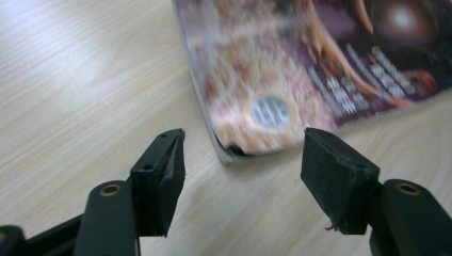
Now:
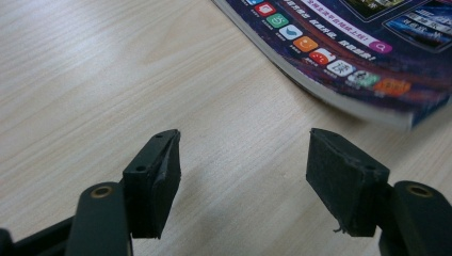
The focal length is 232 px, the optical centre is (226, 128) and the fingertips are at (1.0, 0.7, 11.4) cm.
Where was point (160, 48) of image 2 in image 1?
[107, 70]
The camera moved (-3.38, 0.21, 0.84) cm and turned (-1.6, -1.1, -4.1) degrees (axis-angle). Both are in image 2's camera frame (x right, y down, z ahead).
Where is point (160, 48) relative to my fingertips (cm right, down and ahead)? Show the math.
Match in image 1: (107, 70)
Lens distortion: small
Without the rotation = (107, 70) rotated by (1.6, 1.1, 4.1) degrees = (116, 55)
Parallax in x = 116 - 160 = -44 px
Pixels from centre = 116 - 226 = -110 px
Depth = (focal length · move right - pixels from centre · move ahead) / parallax = (232 · (-3.38) - (-110) · 0.84) / (-44) = (-784.16 - (-92.4)) / (-44) = -691.76 / (-44) = 15.7 cm
Right of the camera = (x - centre x) · depth / focal length = (160 - 226) · 15.7 / 232 = -4.5 cm
Down from the camera = (y - centre y) · depth / focal length = (48 - 128) · 15.7 / 232 = -5.4 cm
From the fingertips = (right, down, depth) - fingertips = (-4.5, -5.4, 15.7) - (1.0, 0.7, 11.4) = (-5.5, -6.1, 4.3) cm
Would closing now pinch that exact spot? no
